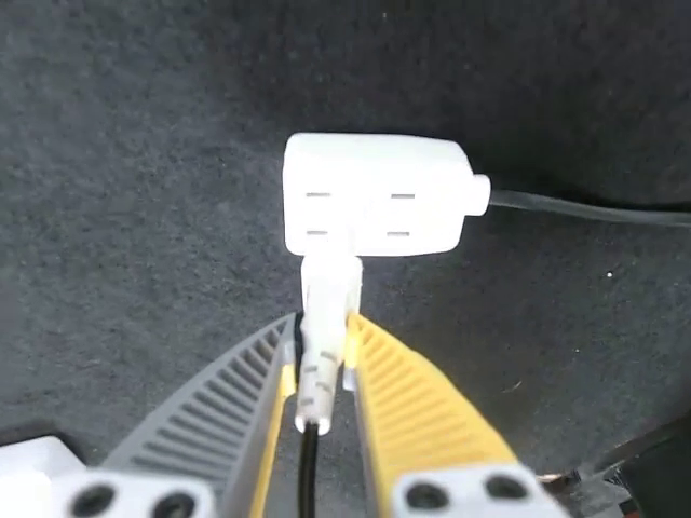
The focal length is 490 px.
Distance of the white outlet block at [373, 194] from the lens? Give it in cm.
Depth: 12.7cm.
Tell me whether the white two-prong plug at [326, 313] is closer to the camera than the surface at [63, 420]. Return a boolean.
true
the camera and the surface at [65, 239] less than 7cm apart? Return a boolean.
false
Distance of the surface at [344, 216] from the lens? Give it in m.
Its depth is about 0.129m.
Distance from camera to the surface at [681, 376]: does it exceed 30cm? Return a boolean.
false
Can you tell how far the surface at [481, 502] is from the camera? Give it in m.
0.072m.
